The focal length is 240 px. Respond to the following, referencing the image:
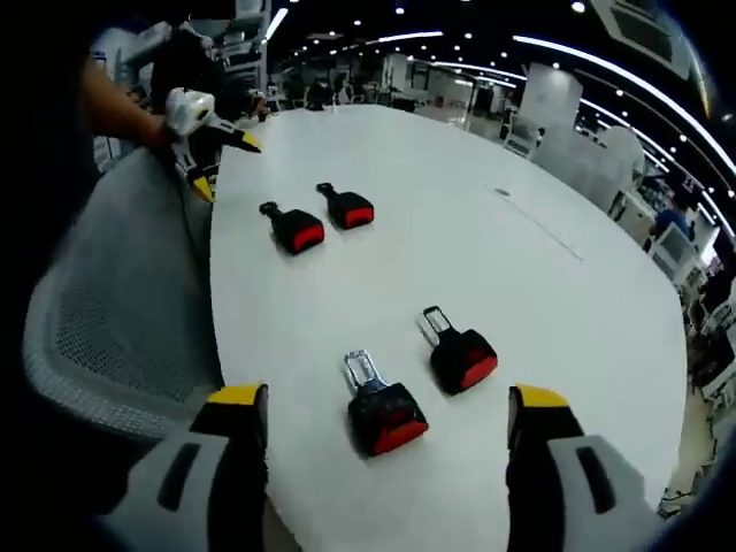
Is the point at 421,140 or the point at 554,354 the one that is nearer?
the point at 554,354

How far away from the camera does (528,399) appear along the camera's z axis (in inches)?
3.26

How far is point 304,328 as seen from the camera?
226mm

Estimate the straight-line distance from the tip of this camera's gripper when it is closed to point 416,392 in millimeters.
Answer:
80

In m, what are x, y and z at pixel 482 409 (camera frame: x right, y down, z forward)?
(0.095, 0.114, 0.181)

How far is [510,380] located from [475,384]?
41mm

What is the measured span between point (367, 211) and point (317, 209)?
9.0cm

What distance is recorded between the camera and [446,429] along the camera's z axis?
0.169 m

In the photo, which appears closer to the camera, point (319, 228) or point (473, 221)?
point (319, 228)

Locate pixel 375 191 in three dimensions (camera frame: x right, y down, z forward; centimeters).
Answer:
(0.0, -16.7, 42.7)

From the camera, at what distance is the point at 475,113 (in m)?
3.823

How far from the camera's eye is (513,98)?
3076 mm

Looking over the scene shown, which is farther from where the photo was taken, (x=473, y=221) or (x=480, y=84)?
(x=480, y=84)

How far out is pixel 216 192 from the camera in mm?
416

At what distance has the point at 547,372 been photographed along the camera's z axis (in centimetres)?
20.5

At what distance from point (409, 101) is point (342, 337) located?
525.7cm

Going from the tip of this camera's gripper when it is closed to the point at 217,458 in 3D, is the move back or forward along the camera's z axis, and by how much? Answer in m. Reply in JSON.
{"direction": "back", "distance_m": 0.074}

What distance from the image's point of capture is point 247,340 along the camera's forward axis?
0.209 m

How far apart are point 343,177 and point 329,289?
0.987ft

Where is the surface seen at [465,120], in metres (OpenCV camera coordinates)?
(1.818, -3.290, 3.903)

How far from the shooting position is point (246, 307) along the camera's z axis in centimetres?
23.5

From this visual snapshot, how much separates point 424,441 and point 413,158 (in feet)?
2.085

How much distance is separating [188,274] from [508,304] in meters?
0.412

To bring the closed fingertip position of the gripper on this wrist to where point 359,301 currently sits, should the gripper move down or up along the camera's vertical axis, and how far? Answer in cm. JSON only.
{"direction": "up", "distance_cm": 4.1}

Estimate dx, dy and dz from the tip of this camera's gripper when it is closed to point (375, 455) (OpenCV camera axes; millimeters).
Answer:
(-4, 69, 25)

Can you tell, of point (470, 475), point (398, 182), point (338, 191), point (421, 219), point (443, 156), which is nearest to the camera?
point (470, 475)

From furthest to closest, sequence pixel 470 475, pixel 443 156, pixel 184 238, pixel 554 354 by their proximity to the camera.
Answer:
pixel 443 156 → pixel 184 238 → pixel 554 354 → pixel 470 475
